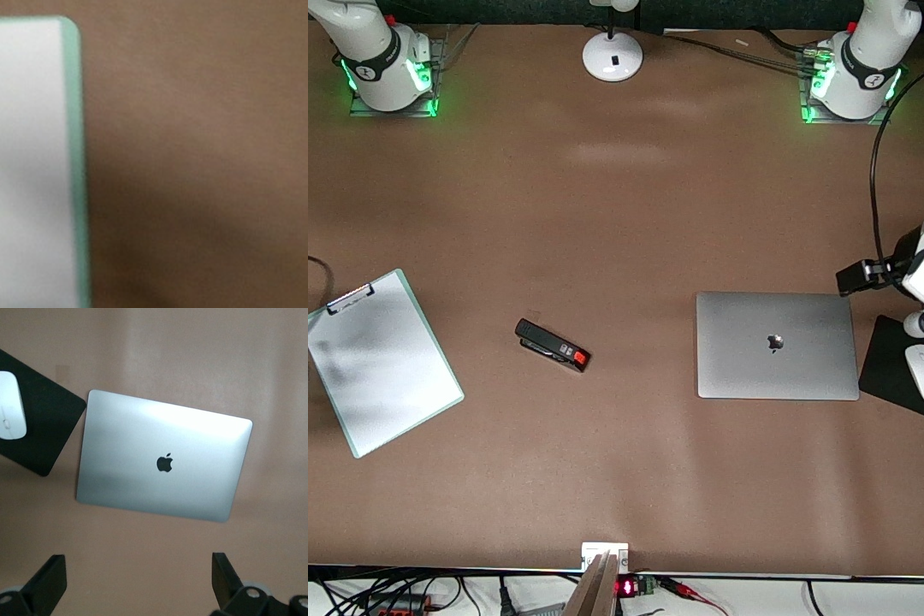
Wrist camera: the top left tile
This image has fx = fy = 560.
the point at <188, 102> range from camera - 11 in
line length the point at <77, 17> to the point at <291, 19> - 4 in
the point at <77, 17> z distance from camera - 11 in
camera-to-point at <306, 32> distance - 11 in
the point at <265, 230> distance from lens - 11 in
